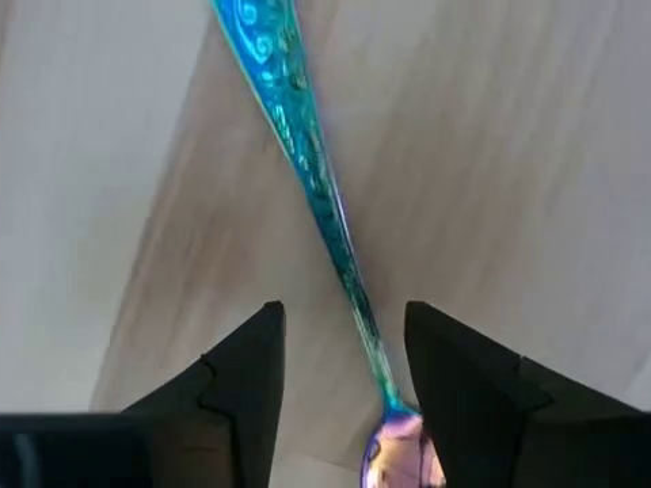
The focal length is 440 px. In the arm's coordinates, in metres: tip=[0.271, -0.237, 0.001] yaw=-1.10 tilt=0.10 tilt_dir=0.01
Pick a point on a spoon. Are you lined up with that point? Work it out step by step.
Spoon: at (267, 46)
Going straight down, the gripper lands at: (345, 314)
Error right in the image ≈ -0.020 m
Error up in the image ≈ 0.065 m
Image right, in the arm's axes = (cos(yaw), sin(yaw)) = (cos(-1.10), sin(-1.10)) = (0.454, -0.891)
Image up, in the arm's axes = (-sin(yaw), cos(yaw)) = (0.891, 0.454)
Move = error right × image right + error up × image up = -0.020 × (0.454, -0.891) + 0.065 × (0.891, 0.454) = (0.049, 0.047) m
Goal = tip + move = (0.271, -0.237) + (0.049, 0.047) = (0.320, -0.190) m
Distance to move = √(0.049² + 0.047²) = 0.068 m
Lined up (within 0.02 m)? 0.068 ≥ 0.02, so no
